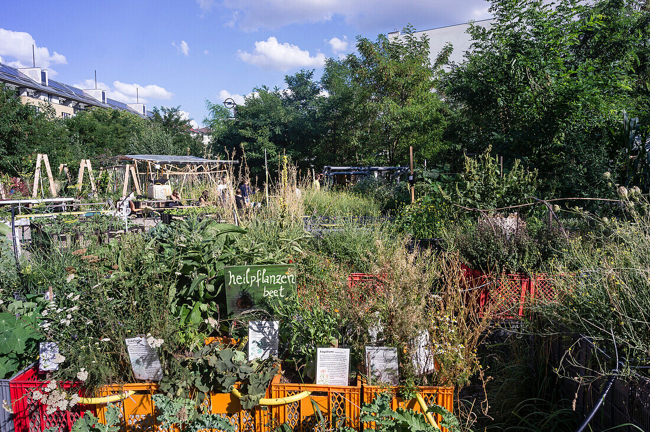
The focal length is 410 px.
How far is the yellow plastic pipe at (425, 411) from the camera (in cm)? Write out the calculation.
Endpoints: (417, 392), (437, 429)
Physical size: about 17.5 cm
Size in the image = sqrt((437 - 417)^2 + (429 - 392)^2) = 42 px
Distance = focal length * physical size / size in the image = 410 * 17.5 / 42 = 170.8 cm
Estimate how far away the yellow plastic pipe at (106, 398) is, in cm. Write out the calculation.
Endpoints: (77, 402), (132, 394)
Physical size: about 24.0 cm
Size in the image = sqrt((132 - 77)^2 + (402 - 394)^2) = 56 px
Distance = focal length * physical size / size in the image = 410 * 24.0 / 56 = 175.7 cm
